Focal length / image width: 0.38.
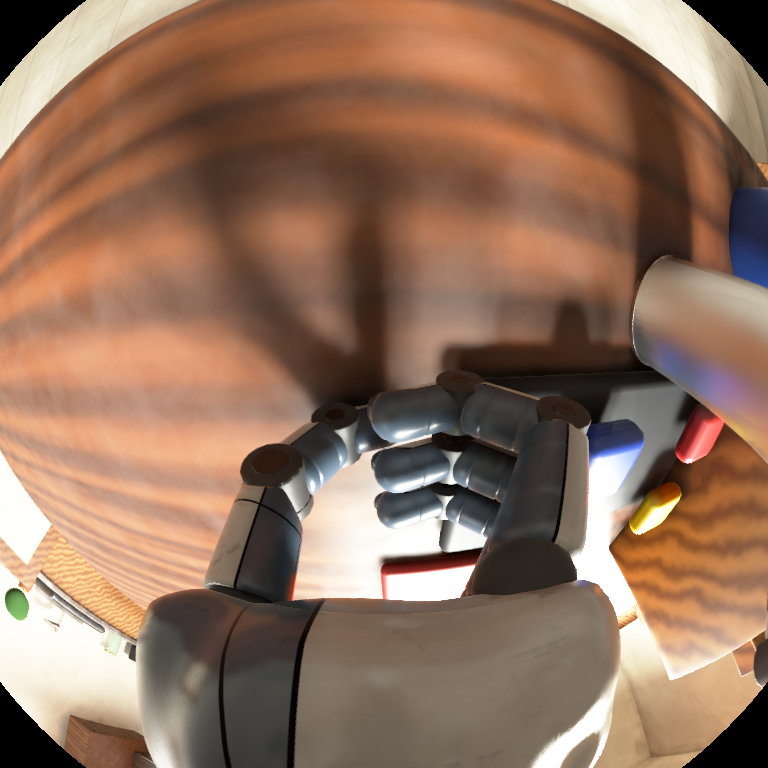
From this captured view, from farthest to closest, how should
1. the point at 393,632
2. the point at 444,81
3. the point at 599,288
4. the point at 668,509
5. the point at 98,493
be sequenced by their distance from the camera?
1. the point at 98,493
2. the point at 668,509
3. the point at 599,288
4. the point at 444,81
5. the point at 393,632

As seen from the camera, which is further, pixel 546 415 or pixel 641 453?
pixel 641 453

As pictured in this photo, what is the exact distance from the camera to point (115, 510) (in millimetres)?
174

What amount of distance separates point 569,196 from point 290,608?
153mm

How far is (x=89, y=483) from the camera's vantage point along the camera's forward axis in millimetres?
158

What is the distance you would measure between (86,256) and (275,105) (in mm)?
118

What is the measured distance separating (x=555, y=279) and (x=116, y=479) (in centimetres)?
31.2

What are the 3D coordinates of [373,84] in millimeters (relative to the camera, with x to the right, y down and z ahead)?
(-4, -110, 67)

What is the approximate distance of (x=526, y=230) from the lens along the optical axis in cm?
9.6

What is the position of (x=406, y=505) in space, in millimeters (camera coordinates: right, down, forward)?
(9, 46, 104)

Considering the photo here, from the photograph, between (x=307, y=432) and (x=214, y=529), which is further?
(x=214, y=529)

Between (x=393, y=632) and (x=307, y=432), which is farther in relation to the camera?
(x=307, y=432)

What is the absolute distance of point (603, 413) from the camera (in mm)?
122

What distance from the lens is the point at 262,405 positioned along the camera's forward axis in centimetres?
12.7

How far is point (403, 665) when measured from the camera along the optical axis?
20 mm

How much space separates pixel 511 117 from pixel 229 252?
124 millimetres

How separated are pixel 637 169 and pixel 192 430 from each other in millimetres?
267

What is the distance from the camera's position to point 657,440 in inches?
5.48

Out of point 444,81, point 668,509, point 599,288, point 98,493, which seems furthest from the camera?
point 98,493

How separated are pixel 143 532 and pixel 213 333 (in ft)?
0.788

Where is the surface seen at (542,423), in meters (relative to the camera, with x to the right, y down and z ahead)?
(0.042, 0.010, 0.069)

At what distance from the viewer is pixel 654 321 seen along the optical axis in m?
0.096

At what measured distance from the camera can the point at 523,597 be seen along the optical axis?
0.029 m
